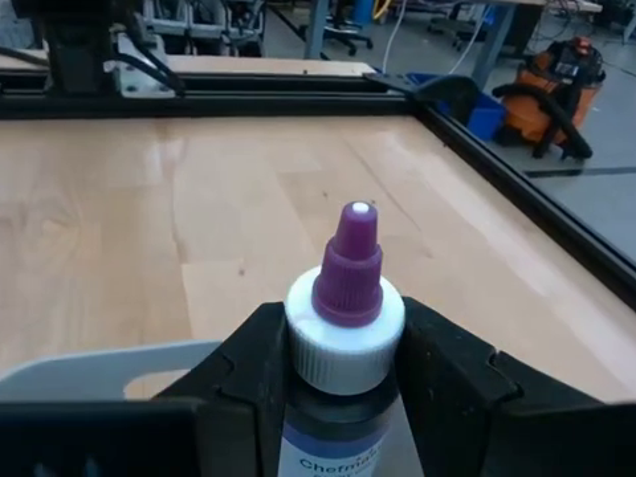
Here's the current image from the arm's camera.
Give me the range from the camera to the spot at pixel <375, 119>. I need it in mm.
around 500 mm
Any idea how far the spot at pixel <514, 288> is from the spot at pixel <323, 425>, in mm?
around 257 mm
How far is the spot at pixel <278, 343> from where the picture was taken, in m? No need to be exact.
around 0.08 m
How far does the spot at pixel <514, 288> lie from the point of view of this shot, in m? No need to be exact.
around 0.31 m
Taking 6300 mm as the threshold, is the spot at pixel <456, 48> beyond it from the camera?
no
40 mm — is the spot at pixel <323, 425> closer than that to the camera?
no
